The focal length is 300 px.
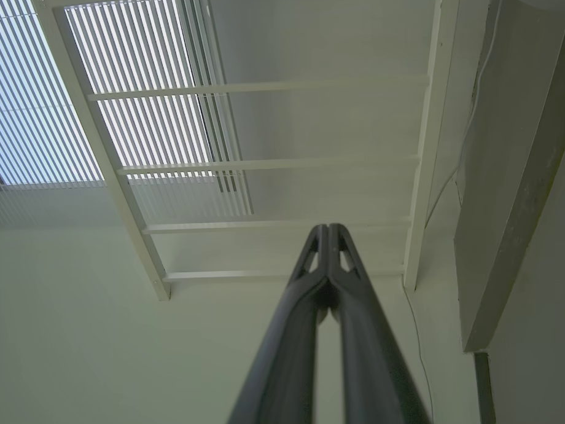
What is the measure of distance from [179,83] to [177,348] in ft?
2.71

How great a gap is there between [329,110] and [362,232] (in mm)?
425

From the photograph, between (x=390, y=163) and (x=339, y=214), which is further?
(x=339, y=214)

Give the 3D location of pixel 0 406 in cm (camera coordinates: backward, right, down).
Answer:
(-108.8, -97.3, 67.1)

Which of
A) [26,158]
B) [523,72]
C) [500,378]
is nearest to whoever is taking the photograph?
[523,72]

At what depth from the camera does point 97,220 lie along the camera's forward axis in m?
1.22

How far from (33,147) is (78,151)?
16.8cm

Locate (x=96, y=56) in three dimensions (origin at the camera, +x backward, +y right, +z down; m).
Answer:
(-0.797, -0.468, -0.395)

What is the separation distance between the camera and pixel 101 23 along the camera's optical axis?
0.76 m

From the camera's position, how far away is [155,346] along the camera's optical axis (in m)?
1.06

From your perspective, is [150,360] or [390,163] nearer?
[390,163]

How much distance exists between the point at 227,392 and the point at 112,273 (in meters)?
0.59

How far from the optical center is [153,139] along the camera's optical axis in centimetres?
88.6

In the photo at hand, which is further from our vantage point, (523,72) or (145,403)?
(145,403)

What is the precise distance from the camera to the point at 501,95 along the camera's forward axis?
64.1 centimetres

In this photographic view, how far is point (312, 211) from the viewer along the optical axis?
3.547 feet

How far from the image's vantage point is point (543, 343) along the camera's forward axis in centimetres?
62.3

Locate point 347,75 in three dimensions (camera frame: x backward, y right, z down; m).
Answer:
(-0.852, 0.192, -0.399)

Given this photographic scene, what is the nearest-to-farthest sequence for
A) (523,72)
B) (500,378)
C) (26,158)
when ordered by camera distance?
(523,72) < (500,378) < (26,158)

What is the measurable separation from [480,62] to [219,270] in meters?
1.02

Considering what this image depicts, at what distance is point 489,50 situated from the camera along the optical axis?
67.4 cm

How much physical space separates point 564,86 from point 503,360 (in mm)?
749

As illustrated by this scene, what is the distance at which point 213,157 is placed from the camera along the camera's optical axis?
0.92 metres
